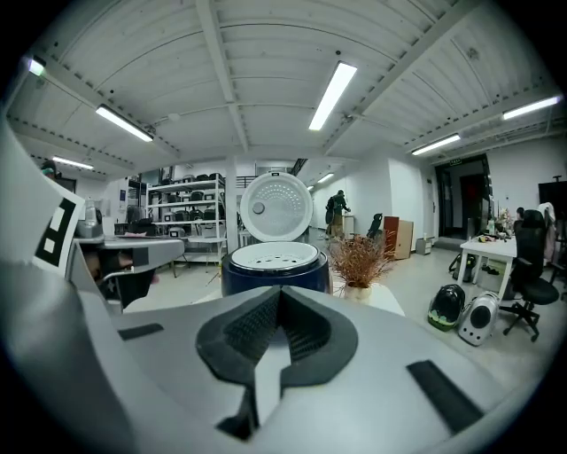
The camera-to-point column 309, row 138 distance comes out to 2.81 meters.
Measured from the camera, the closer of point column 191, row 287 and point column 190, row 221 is point column 191, row 287.
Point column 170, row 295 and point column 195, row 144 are 3.18 meters apart.
